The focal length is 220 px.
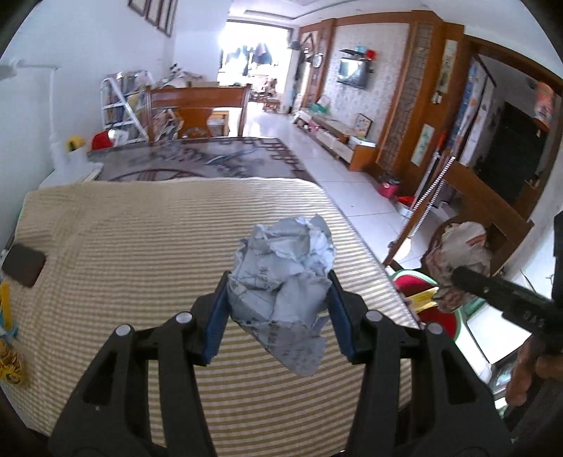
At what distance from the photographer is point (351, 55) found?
259.4cm

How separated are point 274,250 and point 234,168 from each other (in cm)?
51.1

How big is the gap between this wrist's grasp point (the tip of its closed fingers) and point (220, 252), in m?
0.226

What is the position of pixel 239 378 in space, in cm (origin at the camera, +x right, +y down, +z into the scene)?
(-4.5, 17.8, 19.4)

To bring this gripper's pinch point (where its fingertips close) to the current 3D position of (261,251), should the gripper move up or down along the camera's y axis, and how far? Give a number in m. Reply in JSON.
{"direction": "up", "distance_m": 0.021}

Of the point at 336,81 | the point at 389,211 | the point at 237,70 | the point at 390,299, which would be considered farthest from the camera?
the point at 237,70

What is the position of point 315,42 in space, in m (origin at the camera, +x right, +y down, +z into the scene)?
(0.750, -3.735, 3.340)

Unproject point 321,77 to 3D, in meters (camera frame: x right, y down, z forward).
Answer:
(0.805, -2.764, 3.447)

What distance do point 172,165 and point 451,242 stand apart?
625 millimetres

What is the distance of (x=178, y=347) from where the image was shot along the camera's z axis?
0.058 m

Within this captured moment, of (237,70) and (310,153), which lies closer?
(310,153)

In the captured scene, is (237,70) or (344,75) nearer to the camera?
(344,75)

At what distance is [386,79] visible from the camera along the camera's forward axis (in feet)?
7.107

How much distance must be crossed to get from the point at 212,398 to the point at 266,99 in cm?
543.4

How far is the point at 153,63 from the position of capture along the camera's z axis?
1561 mm

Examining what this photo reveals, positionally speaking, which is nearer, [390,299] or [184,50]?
[390,299]

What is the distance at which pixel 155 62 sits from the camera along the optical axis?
163.7 centimetres

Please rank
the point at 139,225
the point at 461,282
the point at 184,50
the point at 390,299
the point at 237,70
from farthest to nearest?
the point at 237,70, the point at 184,50, the point at 139,225, the point at 390,299, the point at 461,282

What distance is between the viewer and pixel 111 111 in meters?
0.771

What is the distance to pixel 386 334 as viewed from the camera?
0.212ft

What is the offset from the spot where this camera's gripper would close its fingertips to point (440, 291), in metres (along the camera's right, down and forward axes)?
(0.148, 0.030, 0.021)

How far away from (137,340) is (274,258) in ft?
0.230

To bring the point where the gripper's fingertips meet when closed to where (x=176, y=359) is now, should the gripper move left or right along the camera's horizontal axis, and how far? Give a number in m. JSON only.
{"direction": "left", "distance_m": 0.033}

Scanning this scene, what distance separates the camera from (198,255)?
1.058 ft

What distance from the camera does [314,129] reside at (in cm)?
333.9

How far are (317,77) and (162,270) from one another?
175.53 inches

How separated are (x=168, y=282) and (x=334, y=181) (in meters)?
2.270
